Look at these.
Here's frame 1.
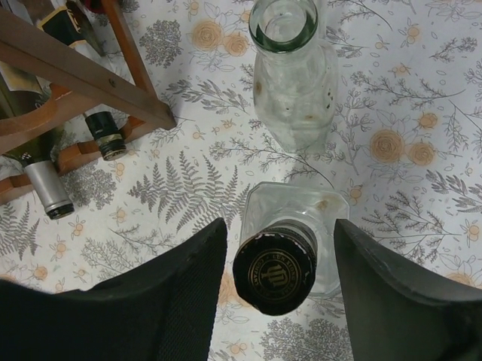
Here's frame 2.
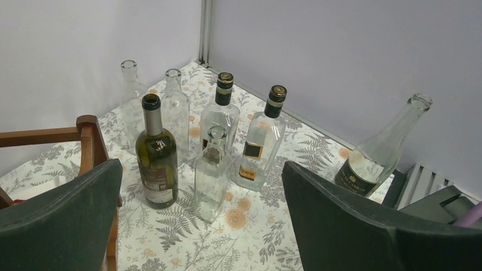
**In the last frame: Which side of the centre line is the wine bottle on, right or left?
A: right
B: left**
B

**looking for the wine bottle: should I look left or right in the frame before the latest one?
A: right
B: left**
B

